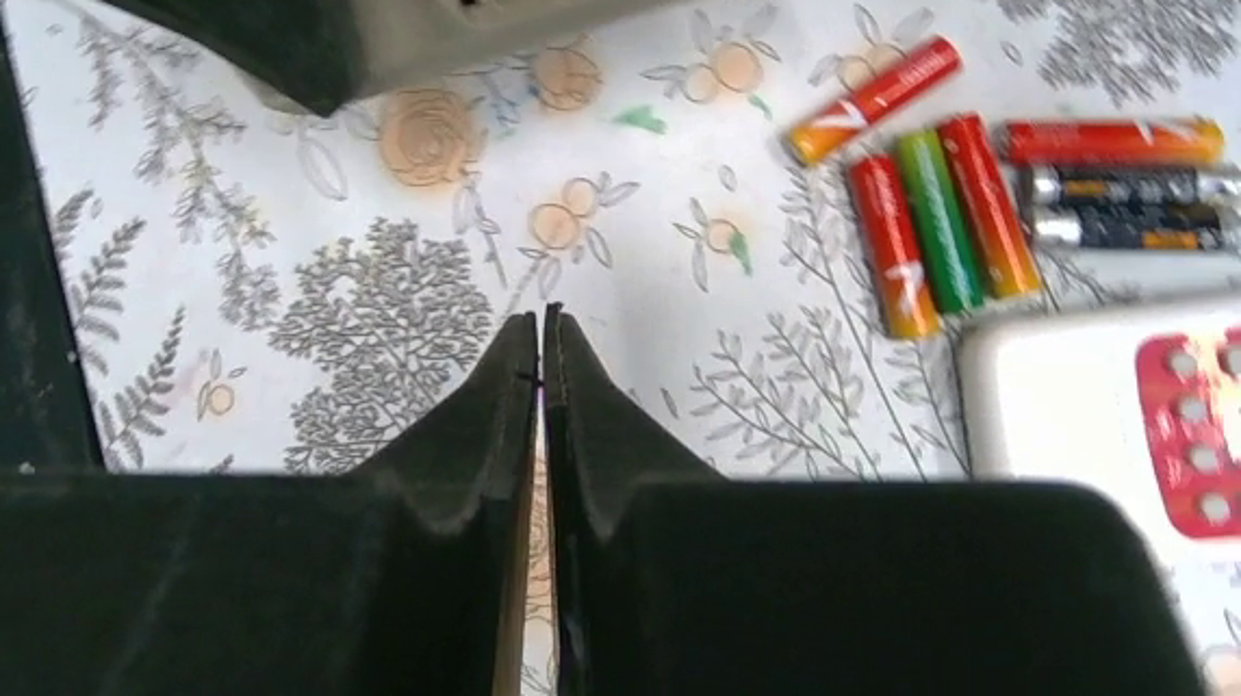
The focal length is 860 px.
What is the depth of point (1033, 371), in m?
0.18
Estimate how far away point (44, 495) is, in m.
0.03
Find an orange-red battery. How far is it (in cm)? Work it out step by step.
Location: (877, 191)
Edges: (867, 160), (916, 338)
Span in pixels = sqrt((916 - 867)^2 + (338 - 160)^2) = 185 px
True span: about 4.2 cm
Depth = focal length * true span / span in pixels = 860 * 4.2 / 185 = 19.5 cm
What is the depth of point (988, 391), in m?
0.18
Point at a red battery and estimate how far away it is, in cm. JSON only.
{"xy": [1150, 139], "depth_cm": 18.6}
